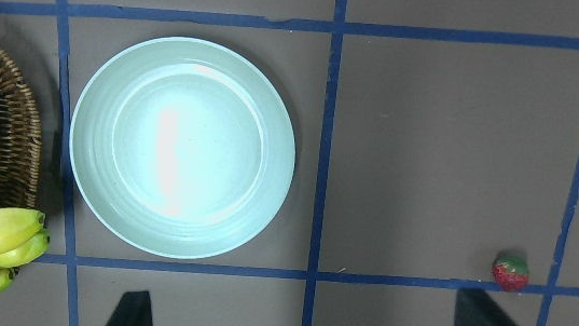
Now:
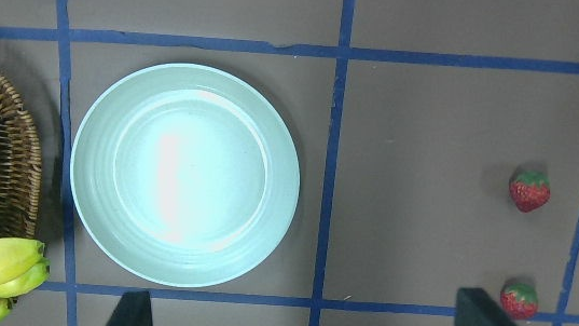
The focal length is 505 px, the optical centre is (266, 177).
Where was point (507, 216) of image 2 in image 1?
[499, 190]
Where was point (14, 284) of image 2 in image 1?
[15, 253]
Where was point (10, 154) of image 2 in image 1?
[10, 128]
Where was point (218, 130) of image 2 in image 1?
[215, 104]
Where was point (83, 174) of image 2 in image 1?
[82, 147]
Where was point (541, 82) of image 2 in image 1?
[534, 57]
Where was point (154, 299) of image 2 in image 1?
[153, 272]
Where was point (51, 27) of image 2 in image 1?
[49, 2]
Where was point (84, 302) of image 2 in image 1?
[84, 275]
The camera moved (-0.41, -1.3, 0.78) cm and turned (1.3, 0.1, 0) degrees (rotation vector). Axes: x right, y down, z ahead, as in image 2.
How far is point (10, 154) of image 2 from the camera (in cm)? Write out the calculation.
Same point in image 1: (10, 128)
Lens distortion: small
Corrected for the turn = (10, 128) rotated by (-1.3, -0.1, 0) degrees = (9, 140)
Disparity in y = 140 - 154 = -14 px
Pixels from centre = 140 - 177 = -37 px
Depth = (focal length * move down - pixels from centre * move ahead) / disparity = (505 * (-1.3) - (-37) * 0.78) / (-14) = (-656.5 - (-28.86)) / (-14) = -627.64 / (-14) = 44.8 cm
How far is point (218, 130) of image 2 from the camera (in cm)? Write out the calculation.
Same point in image 1: (215, 104)
Lens distortion: small
Corrected for the turn = (215, 104) rotated by (-1.3, -0.1, 0) degrees = (214, 116)
Disparity in y = 116 - 130 = -14 px
Pixels from centre = 116 - 177 = -61 px
Depth = (focal length * move down - pixels from centre * move ahead) / disparity = (505 * (-1.3) - (-61) * 0.78) / (-14) = (-656.5 - (-47.58)) / (-14) = -608.92 / (-14) = 43.5 cm
